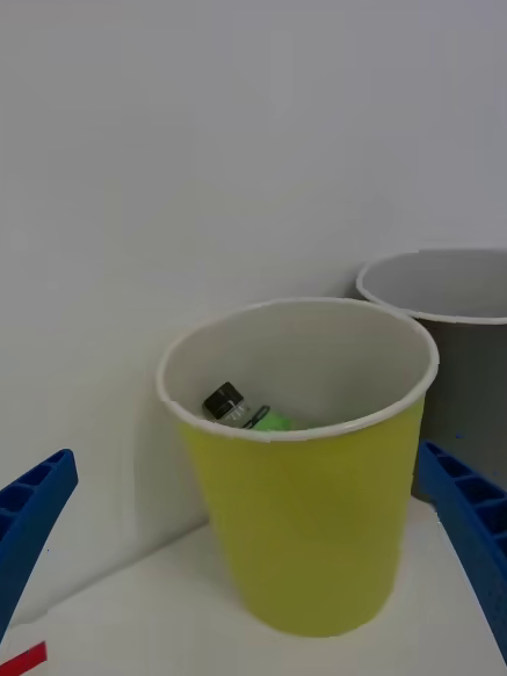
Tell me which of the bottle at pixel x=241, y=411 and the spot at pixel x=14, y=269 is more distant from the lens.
The bottle at pixel x=241, y=411

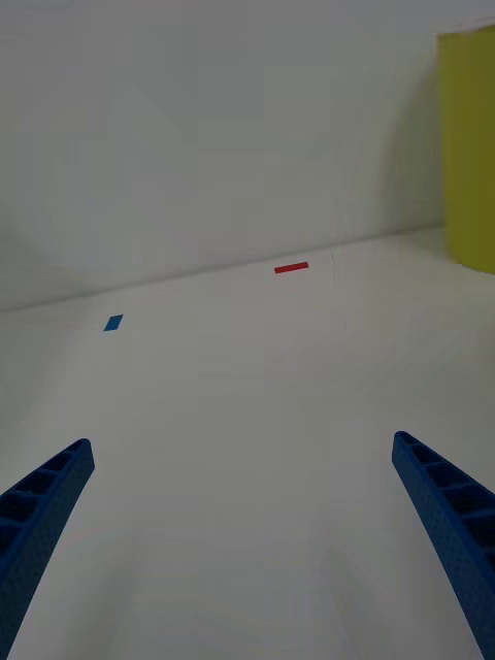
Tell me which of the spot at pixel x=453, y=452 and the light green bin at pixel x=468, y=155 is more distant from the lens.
The light green bin at pixel x=468, y=155

